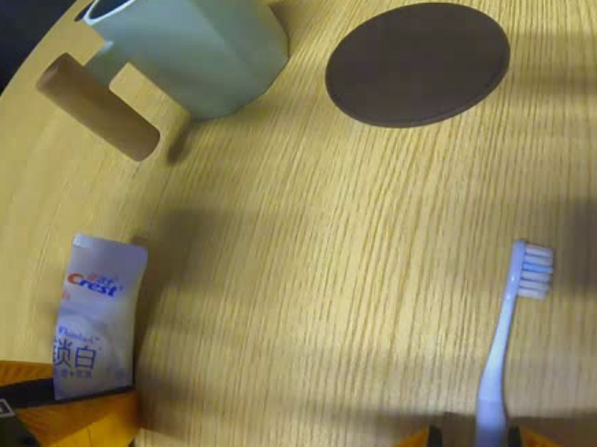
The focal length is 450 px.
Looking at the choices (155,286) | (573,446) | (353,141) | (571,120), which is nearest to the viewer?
(573,446)

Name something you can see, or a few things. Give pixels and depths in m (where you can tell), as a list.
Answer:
- pale blue toothbrush (492, 412): 0.120 m
- toothpaste (93, 305)
- cup (192, 25): 0.171 m

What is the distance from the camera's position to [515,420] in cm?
11.7

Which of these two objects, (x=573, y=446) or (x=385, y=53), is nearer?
(x=573, y=446)

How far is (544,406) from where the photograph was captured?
0.114 metres

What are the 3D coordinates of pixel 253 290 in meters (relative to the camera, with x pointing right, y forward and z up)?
(-0.019, 0.180, -0.030)

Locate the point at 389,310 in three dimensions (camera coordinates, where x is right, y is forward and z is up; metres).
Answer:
(0.031, 0.150, -0.035)

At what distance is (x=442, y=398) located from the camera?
0.131 meters

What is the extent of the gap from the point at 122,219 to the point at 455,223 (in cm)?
18.2

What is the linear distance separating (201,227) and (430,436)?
14.1 centimetres

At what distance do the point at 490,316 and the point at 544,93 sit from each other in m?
0.107

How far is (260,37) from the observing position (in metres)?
0.201

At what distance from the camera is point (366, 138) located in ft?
0.600

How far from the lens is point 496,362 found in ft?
0.413

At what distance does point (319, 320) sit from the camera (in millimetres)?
162

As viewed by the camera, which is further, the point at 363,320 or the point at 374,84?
the point at 374,84

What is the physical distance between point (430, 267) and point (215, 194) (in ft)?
0.363

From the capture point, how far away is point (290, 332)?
166 millimetres
